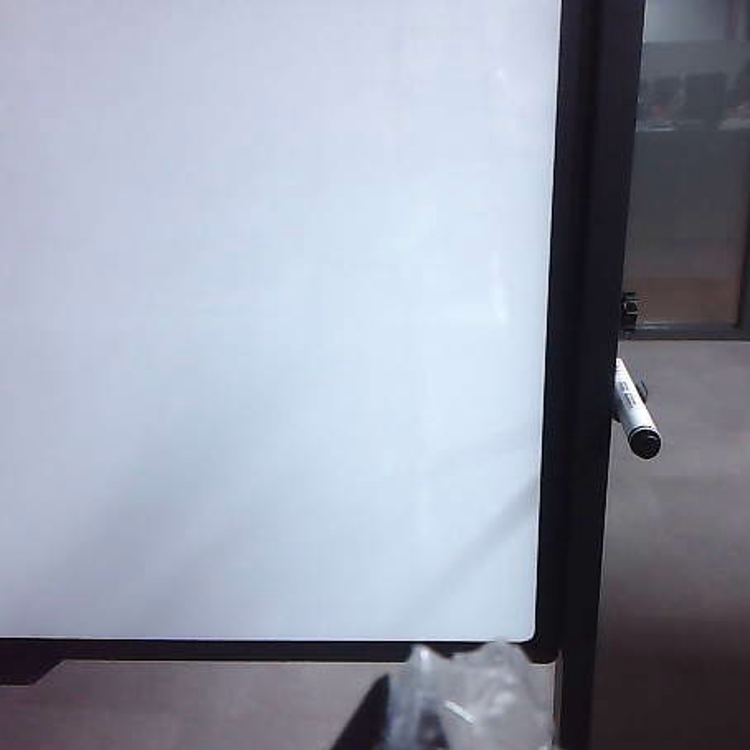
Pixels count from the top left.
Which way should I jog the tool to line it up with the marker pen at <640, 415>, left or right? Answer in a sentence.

The side of the gripper that the marker pen at <640, 415> is on is the right.

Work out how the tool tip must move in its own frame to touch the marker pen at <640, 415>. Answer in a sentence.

Move 9.1 cm to the right, 13.2 cm down and 26.8 cm forward.

